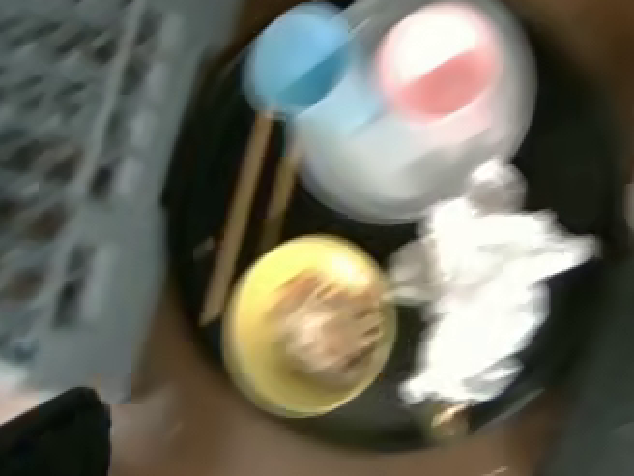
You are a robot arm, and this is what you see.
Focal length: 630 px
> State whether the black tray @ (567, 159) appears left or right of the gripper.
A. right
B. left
A. right
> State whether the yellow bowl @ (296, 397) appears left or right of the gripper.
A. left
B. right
A. left
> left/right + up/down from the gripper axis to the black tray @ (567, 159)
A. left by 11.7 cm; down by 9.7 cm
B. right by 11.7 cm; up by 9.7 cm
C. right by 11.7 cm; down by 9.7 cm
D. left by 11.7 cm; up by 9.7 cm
C. right by 11.7 cm; down by 9.7 cm
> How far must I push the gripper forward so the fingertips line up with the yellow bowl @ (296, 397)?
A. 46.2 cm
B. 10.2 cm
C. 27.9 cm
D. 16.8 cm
C. 27.9 cm
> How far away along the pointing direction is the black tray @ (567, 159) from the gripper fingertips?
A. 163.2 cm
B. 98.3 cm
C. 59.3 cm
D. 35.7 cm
D. 35.7 cm
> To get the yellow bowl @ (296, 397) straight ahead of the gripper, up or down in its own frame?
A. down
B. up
A. down
